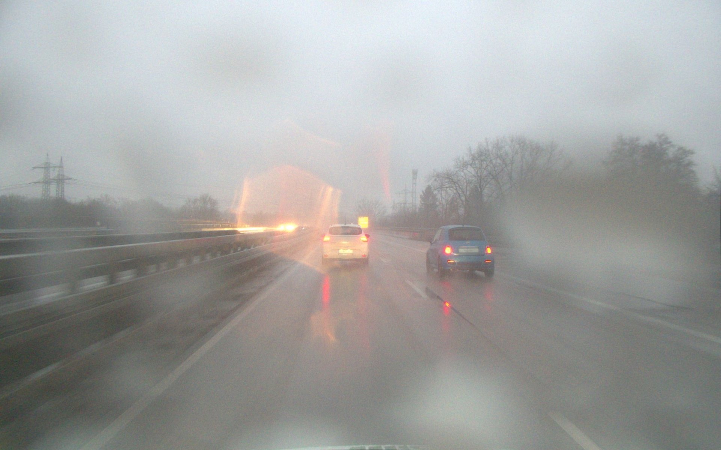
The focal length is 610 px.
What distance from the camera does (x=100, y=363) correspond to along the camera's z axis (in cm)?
644

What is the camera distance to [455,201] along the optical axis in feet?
55.0

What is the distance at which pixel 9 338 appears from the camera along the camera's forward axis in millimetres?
4928

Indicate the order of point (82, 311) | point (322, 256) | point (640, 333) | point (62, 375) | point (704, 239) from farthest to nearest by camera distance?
1. point (704, 239)
2. point (322, 256)
3. point (640, 333)
4. point (82, 311)
5. point (62, 375)

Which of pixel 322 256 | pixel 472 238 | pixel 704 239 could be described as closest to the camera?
pixel 472 238

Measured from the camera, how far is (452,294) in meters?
16.6

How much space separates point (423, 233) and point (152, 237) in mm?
7247

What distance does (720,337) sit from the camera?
8.36 m

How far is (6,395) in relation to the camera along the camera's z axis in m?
5.04

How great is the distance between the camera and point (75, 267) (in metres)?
6.75

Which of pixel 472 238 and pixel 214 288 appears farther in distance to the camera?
pixel 472 238

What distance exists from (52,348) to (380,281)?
14.8m

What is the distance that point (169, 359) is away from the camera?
22.8ft

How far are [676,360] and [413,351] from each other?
304 cm

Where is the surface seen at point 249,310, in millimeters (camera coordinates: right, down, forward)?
(-2030, 1477, 10497)

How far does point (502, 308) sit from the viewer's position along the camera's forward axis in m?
16.6

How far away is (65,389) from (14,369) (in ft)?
1.87

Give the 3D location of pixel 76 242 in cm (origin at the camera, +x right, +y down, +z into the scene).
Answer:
(-433, 30, 907)

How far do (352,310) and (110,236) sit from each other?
457 inches

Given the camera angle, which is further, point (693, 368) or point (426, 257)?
point (426, 257)

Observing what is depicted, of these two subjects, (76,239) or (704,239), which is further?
(704,239)

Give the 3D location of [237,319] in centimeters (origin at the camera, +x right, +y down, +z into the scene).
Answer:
(-209, 152, 980)

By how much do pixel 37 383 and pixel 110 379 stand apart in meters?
0.73
